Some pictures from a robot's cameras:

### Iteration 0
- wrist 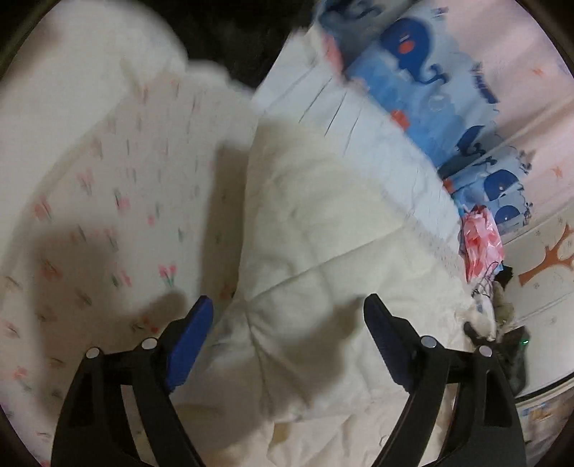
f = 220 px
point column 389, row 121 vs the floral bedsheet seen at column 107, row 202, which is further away point column 389, row 121
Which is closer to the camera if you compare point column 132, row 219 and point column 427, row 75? point column 132, row 219
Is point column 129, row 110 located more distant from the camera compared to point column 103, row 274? Yep

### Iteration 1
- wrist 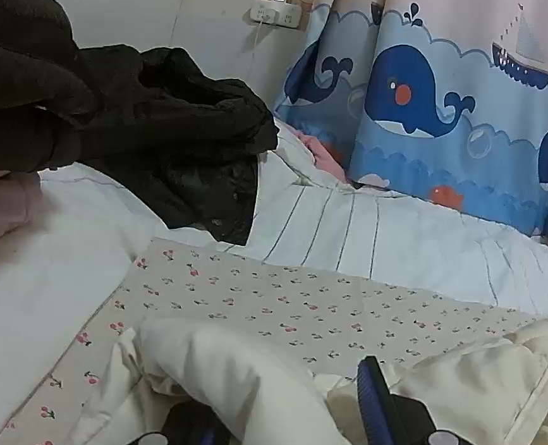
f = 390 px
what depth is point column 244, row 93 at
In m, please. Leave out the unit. 0.638
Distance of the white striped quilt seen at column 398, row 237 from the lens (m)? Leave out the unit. 0.724
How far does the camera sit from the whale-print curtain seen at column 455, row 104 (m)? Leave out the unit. 0.897
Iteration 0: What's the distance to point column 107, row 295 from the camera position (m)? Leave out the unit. 0.090
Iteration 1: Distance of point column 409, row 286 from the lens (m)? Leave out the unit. 0.597
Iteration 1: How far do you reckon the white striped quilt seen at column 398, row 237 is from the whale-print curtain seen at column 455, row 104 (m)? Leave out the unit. 0.445
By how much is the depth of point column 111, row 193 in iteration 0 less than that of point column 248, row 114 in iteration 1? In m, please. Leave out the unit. 0.494
